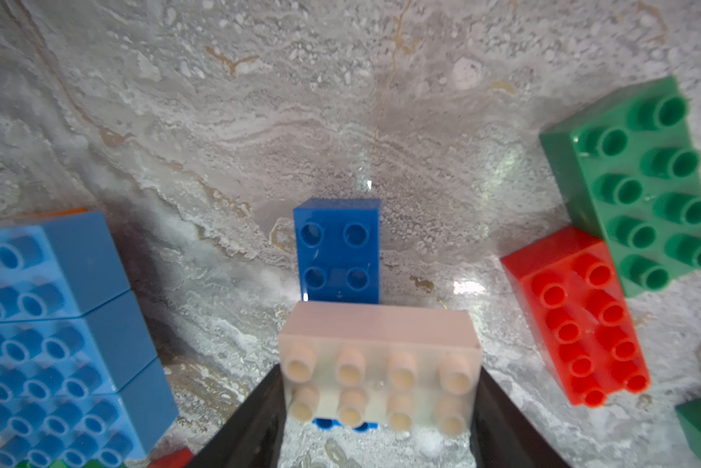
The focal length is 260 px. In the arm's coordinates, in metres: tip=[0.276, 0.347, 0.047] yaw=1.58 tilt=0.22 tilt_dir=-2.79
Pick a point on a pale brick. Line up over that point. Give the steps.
Pale brick: pixel (381, 337)
Spot straight below the gripper: (376, 379)
Offset right in the picture: about 0.002 m
Offset up in the picture: about 0.022 m
Picture right, in the arm's axes = (cos(yaw), sin(yaw)) = (cos(1.58), sin(1.58)) = (-0.009, 1.000)
Picture up, in the arm's axes = (-sin(yaw), cos(yaw)) = (-1.000, -0.009)
Move = offset right * picture right + offset up * picture up = 0.002 * (-0.009, 1.000) + 0.022 * (-1.000, -0.009) = (-0.022, 0.002) m
New position = tip + move = (0.276, 0.347) + (-0.022, 0.002) = (0.254, 0.349) m
Length of the move = sqrt((-0.022)^2 + 0.002^2) = 0.022 m
Lined up to begin with (within 0.02 m)? 0.022 >= 0.02, so no
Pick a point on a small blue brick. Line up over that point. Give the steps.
Small blue brick: pixel (338, 251)
Spot straight below the gripper: (376, 379)
Offset right in the picture: about -0.016 m
Offset up in the picture: about 0.041 m
Picture right, in the arm's axes = (cos(yaw), sin(yaw)) = (cos(1.58), sin(1.58)) = (-0.009, 1.000)
Picture up, in the arm's axes = (-sin(yaw), cos(yaw)) = (-1.000, -0.009)
Move = offset right * picture right + offset up * picture up = -0.016 * (-0.009, 1.000) + 0.041 * (-1.000, -0.009) = (-0.041, -0.016) m
New position = tip + move = (0.276, 0.347) + (-0.041, -0.016) = (0.235, 0.331) m
Length of the move = sqrt((-0.041)^2 + (-0.016)^2) = 0.044 m
Lined up to begin with (within 0.02 m)? 0.044 >= 0.02, so no
